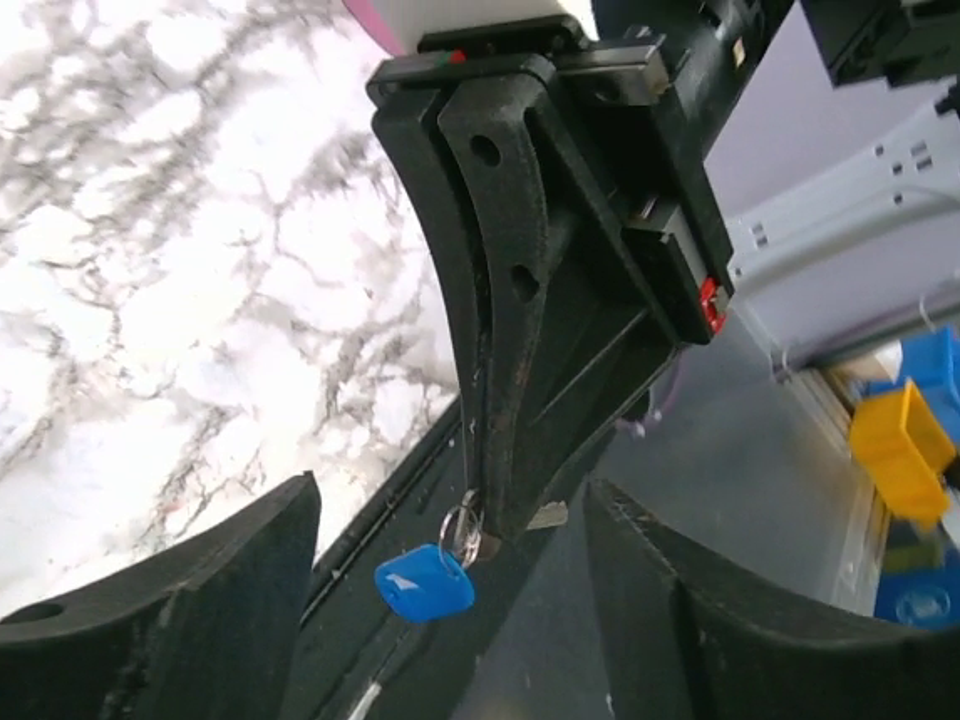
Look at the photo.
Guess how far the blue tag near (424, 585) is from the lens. Seen from the camera, the blue tag near (424, 585) lies at a depth of 18.5 centimetres.
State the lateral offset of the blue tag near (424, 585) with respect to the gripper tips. The side offset from the fingertips to the blue tag near (424, 585) works out to 0.9 centimetres to the left.
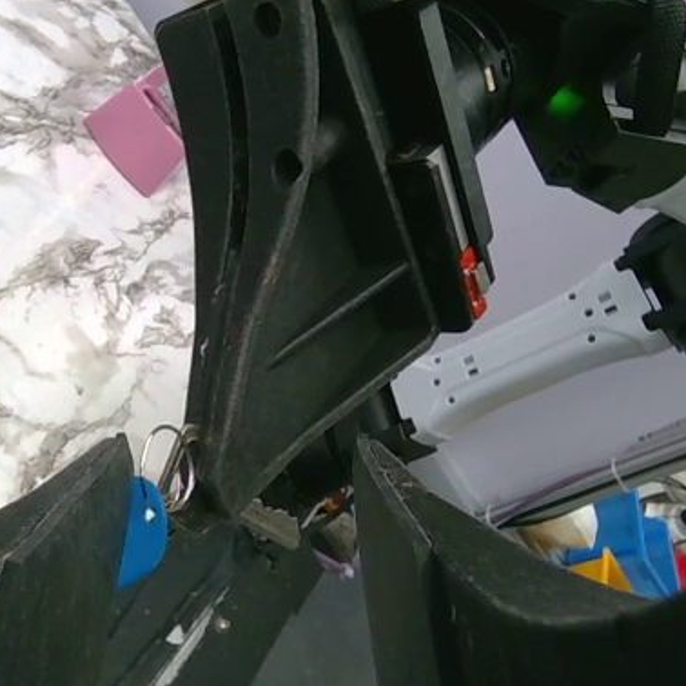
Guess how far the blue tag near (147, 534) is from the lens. Seen from the camera, the blue tag near (147, 534) lies at a depth of 14.6 centimetres.
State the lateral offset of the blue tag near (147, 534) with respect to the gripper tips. The side offset from the fingertips to the blue tag near (147, 534) works out to 1.9 centimetres to the left.
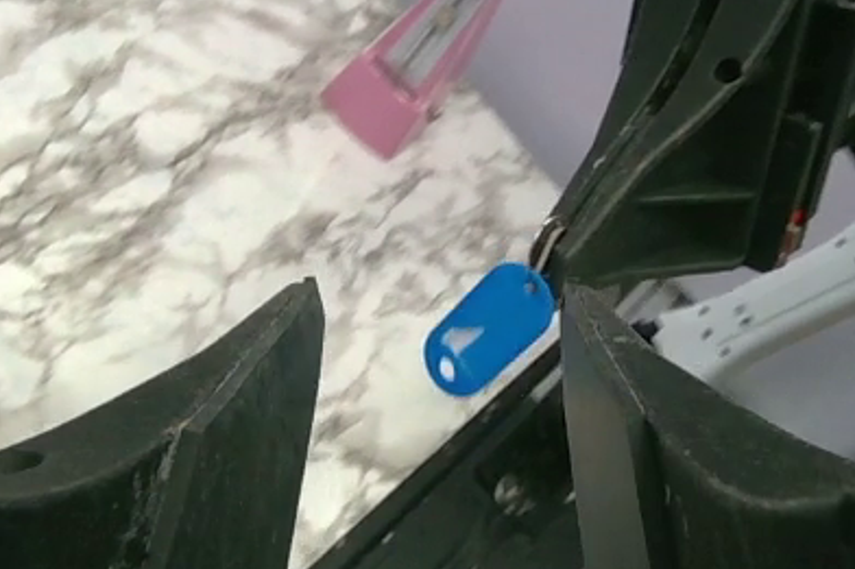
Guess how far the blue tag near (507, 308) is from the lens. Seen from the camera, the blue tag near (507, 308) lies at a depth of 22.3 centimetres.
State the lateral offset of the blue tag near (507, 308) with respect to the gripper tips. The side offset from the fingertips to the blue tag near (507, 308) works out to 1.4 centimetres to the right.
